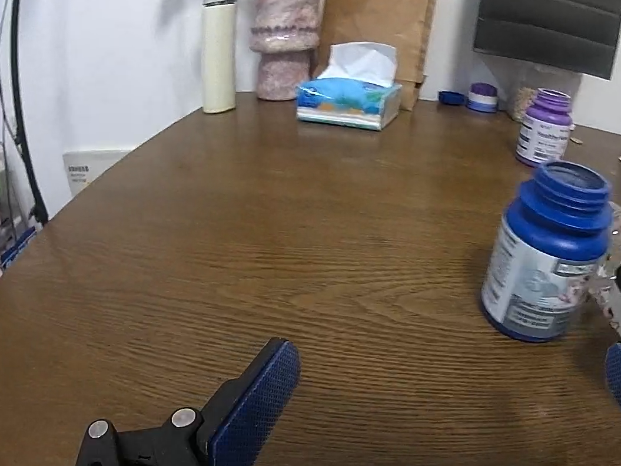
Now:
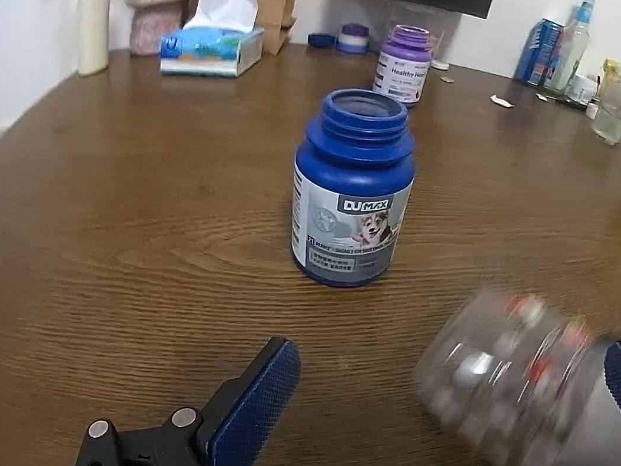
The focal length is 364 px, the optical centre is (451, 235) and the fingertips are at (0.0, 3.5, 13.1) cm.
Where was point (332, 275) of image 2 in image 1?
[528, 331]
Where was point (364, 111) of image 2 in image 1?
[572, 181]
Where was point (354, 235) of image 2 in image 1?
[560, 295]
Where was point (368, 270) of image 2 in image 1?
[559, 327]
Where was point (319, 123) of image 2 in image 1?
[533, 190]
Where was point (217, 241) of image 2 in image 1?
[403, 293]
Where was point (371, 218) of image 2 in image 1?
[578, 280]
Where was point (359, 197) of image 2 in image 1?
[573, 261]
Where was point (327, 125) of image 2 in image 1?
[544, 193]
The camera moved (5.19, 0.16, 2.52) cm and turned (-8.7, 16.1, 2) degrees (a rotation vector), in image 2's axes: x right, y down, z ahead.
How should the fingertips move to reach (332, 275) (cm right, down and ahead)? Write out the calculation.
Match in image 1: (528, 331)
Lens distortion: too large to triangulate
Depth ~ 18.9 cm
Right of the camera ~ -6.4 cm
Down from the camera ~ 2.2 cm
Offset = (right, down, depth) - fingertips = (-6.4, 2.2, 18.9) - (0.0, 3.5, 13.1) = (-6.4, -1.3, 5.8) cm
Would closing now pinch that exact spot? no
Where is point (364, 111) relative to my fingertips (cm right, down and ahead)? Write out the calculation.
Match in image 1: (572, 181)
Lens distortion: too large to triangulate
Depth ~ 16.0 cm
Right of the camera ~ -4.1 cm
Down from the camera ~ -5.8 cm
Offset = (right, down, depth) - fingertips = (-4.1, -5.8, 16.0) - (0.0, 3.5, 13.1) = (-4.1, -9.3, 2.9) cm
Would closing now pinch that exact spot? no
